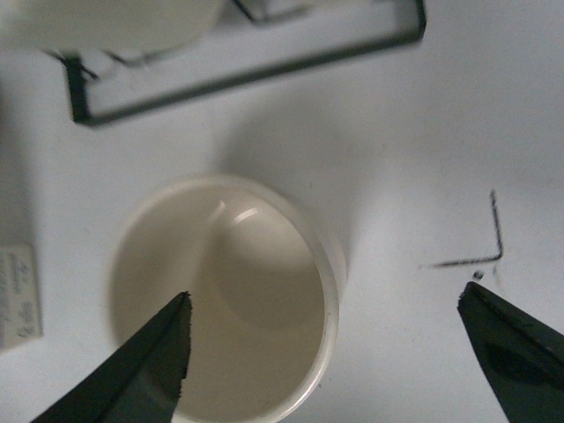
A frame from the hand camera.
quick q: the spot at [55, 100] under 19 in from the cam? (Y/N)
Y

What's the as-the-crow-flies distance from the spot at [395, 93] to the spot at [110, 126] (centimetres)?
That's roughly 18.9 cm.

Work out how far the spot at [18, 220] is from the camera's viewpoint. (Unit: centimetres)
Somewhere near 26.8 cm.

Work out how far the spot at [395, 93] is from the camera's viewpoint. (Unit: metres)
Close to 0.193 m.

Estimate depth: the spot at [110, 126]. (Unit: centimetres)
Its depth is about 24.3 cm.

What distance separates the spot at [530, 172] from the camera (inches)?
Its depth is about 7.0 in.

